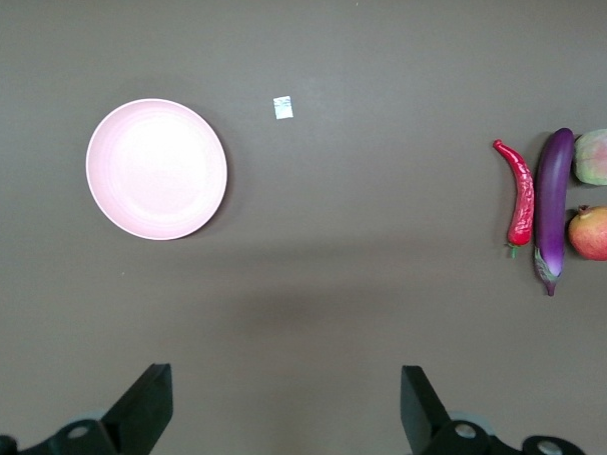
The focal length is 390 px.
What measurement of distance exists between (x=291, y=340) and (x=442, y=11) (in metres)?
0.53

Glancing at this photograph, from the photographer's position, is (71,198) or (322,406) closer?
(71,198)

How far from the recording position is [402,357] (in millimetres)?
615

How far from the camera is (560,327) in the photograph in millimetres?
606

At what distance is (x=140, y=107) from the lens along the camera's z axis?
0.54 metres

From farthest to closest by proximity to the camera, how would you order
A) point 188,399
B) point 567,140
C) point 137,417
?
point 188,399 → point 567,140 → point 137,417

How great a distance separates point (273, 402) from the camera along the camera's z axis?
0.63 metres

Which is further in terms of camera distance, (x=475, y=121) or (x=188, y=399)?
(x=188, y=399)

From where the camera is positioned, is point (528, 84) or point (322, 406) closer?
point (528, 84)

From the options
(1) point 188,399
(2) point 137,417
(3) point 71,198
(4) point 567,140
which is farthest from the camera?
(1) point 188,399

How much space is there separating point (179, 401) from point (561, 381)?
62.3cm

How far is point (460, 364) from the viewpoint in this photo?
61.6cm

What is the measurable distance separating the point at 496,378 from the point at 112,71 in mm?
749

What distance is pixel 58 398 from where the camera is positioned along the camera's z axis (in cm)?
63.0

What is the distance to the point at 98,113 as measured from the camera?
0.56m

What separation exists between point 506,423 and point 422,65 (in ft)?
1.93

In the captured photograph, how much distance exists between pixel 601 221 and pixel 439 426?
57.2 centimetres

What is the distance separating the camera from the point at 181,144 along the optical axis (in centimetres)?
55.6

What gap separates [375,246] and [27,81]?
55.1cm

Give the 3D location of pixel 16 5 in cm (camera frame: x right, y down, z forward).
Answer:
(-39.0, -30.2, 53.5)

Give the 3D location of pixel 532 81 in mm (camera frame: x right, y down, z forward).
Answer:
(330, -211, 546)

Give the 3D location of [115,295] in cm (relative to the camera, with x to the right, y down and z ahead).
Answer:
(-28.9, 10.5, 60.1)

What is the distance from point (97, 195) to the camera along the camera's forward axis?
55.2 centimetres
